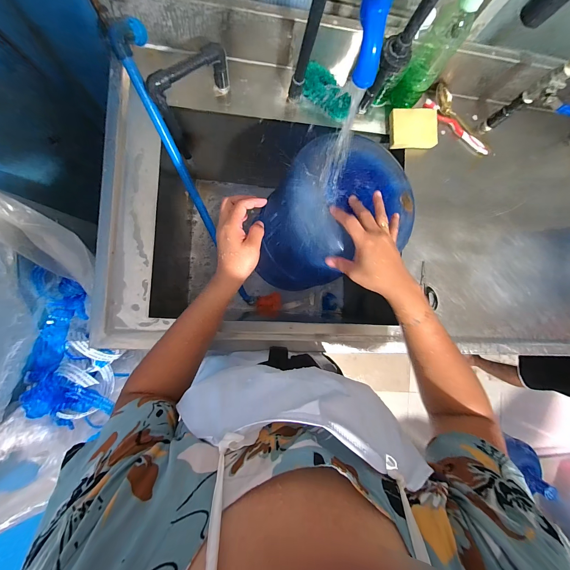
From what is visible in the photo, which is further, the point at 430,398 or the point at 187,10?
the point at 187,10

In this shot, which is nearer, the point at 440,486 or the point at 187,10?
the point at 440,486

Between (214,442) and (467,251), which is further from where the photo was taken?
(467,251)

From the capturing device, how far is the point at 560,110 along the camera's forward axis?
0.502 m

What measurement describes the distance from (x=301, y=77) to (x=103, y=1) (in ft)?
1.173

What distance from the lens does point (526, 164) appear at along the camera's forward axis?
2.403ft

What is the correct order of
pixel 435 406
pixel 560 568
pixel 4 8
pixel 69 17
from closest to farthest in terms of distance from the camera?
pixel 560 568 → pixel 435 406 → pixel 4 8 → pixel 69 17

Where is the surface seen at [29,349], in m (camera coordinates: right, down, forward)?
(-0.534, 0.134, 0.559)

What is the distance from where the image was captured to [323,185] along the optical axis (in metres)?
0.418

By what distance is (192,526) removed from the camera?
7.29 inches

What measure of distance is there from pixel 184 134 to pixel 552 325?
99.1cm

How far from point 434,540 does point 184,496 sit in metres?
0.186

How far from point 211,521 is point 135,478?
6.9 centimetres

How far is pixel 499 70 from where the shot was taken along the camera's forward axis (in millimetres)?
553

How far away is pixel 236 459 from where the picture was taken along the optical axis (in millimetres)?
226

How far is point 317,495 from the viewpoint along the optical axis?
8.27 inches

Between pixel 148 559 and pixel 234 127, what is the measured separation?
77.6cm

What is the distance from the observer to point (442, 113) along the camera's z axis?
612mm

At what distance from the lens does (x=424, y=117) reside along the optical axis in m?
0.575

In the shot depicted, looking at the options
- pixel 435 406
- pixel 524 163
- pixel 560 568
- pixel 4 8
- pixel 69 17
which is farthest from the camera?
pixel 524 163

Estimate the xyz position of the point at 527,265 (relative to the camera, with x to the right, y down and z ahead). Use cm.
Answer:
(58.0, -4.7, 64.0)

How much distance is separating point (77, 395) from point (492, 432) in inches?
29.73

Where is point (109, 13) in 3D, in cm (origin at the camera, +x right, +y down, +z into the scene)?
(-31.1, -48.0, 47.3)
